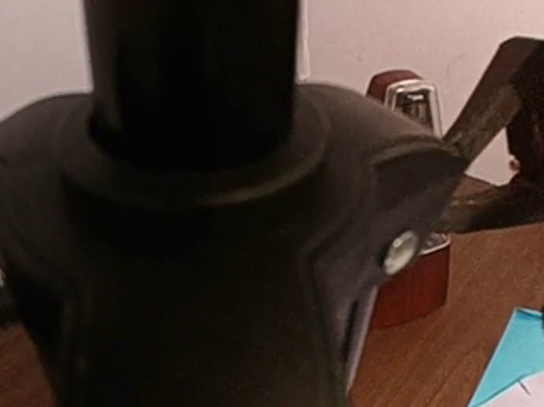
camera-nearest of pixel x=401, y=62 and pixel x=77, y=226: Pixel x=77, y=226.
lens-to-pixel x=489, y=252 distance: 22 in.
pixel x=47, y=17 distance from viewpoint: 20 in.
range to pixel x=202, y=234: 3 in.
